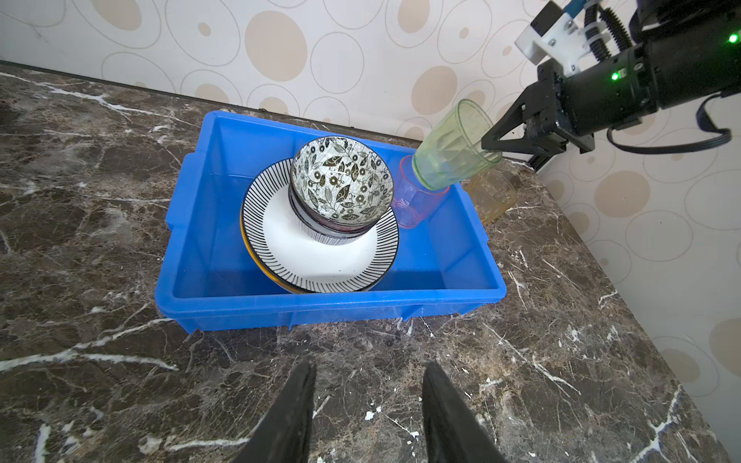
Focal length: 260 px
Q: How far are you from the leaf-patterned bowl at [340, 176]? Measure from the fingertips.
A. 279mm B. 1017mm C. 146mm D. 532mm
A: A
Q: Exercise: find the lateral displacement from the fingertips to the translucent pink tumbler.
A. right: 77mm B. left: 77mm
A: A
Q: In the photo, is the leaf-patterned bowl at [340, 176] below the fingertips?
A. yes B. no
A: B
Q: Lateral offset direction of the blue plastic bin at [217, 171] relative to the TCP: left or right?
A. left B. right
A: A
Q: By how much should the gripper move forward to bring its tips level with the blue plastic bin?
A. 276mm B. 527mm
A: A
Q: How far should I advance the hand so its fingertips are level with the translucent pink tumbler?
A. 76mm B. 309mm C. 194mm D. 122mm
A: B
